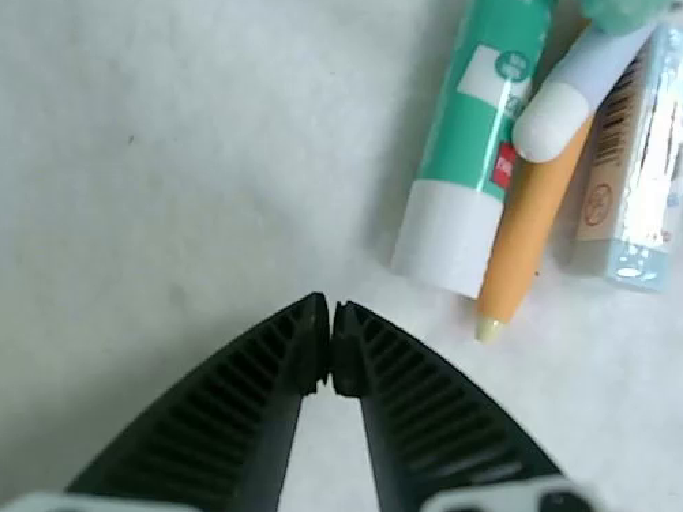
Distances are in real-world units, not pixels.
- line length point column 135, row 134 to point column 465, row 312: 3 in
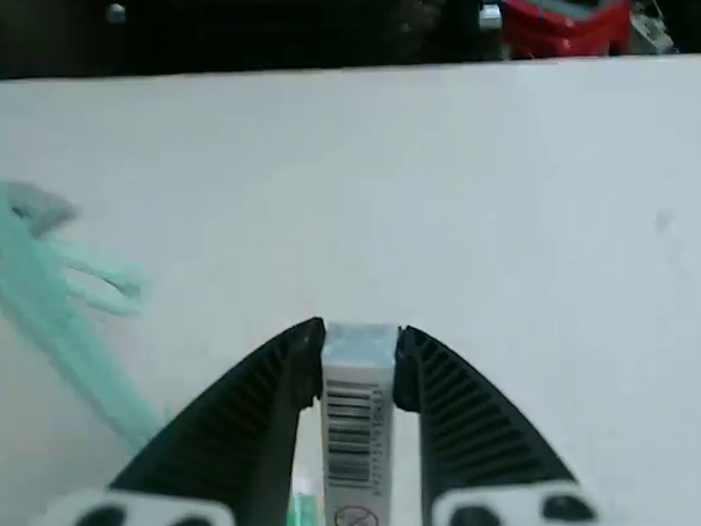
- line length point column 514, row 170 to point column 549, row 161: 1 in
